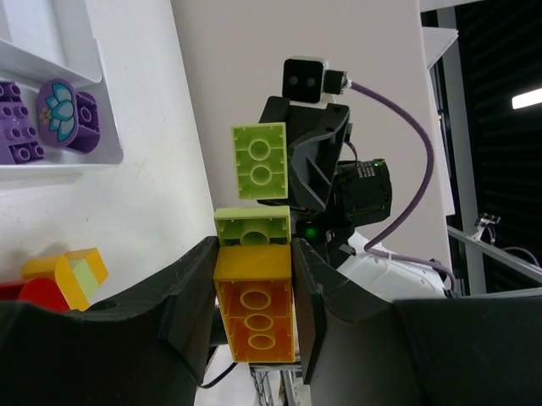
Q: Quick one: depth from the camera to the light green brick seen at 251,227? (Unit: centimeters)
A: approx. 14.2 centimeters
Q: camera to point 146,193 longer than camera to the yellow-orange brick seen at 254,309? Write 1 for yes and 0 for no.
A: 1
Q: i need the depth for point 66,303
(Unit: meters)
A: approx. 0.260 meters
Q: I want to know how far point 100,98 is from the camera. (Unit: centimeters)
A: approx. 34.3 centimeters
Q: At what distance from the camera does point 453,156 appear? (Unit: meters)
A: approx. 3.594 meters
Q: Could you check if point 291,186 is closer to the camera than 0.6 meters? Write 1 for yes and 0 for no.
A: 1
